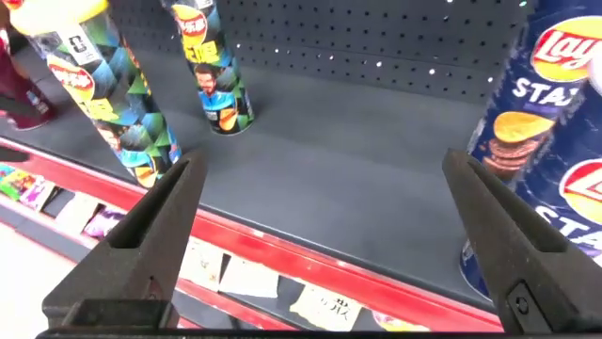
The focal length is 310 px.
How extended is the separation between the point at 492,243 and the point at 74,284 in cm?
11.2

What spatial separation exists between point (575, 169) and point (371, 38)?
1.142 feet

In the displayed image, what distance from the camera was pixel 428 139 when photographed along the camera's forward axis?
1.309ft

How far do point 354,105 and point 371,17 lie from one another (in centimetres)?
12.2

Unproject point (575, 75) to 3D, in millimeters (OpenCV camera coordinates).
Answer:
(210, -72, 229)

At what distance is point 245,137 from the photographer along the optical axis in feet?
1.412

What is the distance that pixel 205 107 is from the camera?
407mm

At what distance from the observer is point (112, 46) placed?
0.813ft

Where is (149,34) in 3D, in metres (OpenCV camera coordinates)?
(-0.297, -0.273, 0.612)

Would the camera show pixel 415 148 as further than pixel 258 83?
No

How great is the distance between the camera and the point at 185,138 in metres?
0.443

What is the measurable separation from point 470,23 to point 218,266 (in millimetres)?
673

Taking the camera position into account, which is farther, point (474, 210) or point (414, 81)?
point (414, 81)

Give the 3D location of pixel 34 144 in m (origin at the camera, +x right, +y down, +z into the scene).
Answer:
(-0.398, -0.040, 0.464)

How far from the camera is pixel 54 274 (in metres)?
1.255

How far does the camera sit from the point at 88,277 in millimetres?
70

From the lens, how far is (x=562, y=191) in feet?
0.520

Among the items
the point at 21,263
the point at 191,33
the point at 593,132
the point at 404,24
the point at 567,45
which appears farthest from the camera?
the point at 21,263

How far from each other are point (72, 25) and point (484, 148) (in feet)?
1.233

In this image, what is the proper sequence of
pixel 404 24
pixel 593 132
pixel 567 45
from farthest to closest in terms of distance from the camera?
pixel 404 24 → pixel 567 45 → pixel 593 132

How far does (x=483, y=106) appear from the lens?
0.438 metres

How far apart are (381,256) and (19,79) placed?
553 mm

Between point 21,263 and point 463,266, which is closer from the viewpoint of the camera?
point 463,266
